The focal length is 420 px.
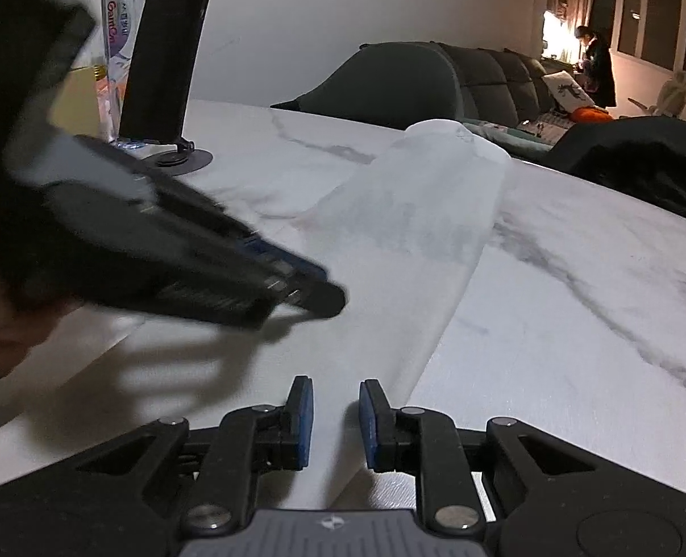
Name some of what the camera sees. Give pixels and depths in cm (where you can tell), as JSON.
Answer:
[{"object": "water bottle", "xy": [118, 10]}, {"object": "stand", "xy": [178, 162], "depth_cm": 39.9}]

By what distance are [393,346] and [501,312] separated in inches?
2.78

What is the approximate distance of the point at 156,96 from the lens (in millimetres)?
339

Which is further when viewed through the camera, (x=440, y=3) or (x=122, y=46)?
(x=440, y=3)

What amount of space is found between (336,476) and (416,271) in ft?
0.478

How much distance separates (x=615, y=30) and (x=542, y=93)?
2.067 metres

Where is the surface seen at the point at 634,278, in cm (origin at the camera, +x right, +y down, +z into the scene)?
(22.1, -0.2, 26.7)

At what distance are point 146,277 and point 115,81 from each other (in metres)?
0.426

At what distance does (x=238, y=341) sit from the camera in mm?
202

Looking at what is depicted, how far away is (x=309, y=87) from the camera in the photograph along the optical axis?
122.8 centimetres

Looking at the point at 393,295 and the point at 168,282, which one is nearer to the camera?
the point at 168,282

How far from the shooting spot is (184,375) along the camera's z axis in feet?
0.595

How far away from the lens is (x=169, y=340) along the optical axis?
0.200 meters

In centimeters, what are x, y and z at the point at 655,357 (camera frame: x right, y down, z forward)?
(18.5, 4.5, 19.8)

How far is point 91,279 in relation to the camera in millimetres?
109

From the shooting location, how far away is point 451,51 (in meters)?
1.654

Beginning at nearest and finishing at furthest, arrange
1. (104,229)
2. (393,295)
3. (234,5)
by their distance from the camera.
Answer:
(104,229), (393,295), (234,5)

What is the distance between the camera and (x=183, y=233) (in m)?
0.132
